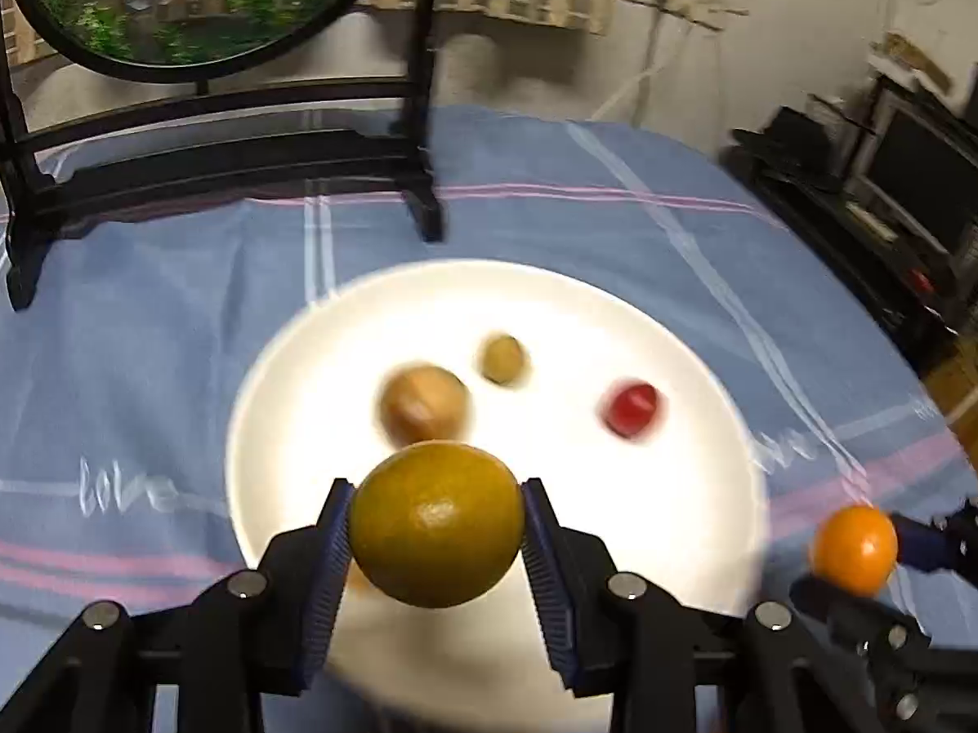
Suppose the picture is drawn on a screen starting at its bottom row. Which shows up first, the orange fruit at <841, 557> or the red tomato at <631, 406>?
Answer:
the orange fruit
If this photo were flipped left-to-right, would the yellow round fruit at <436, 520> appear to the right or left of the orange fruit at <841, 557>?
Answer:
right
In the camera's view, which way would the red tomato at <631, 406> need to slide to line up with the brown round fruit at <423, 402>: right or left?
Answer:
left
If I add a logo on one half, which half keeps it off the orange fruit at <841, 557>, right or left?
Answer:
left
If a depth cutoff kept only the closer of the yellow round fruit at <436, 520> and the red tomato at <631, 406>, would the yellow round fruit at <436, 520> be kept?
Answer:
yes
